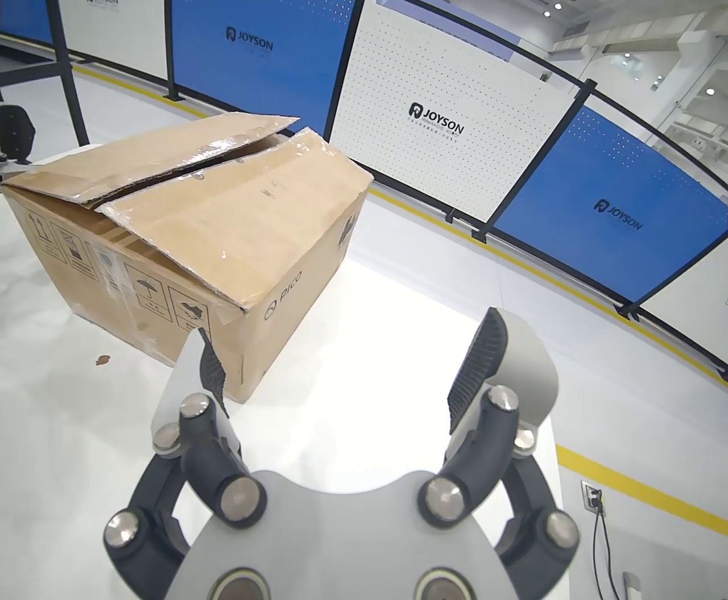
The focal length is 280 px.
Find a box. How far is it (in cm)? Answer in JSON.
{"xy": [220, 224], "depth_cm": 21.1}
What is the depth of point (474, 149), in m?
1.984
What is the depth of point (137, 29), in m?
1.962
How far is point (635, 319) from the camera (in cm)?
236.5
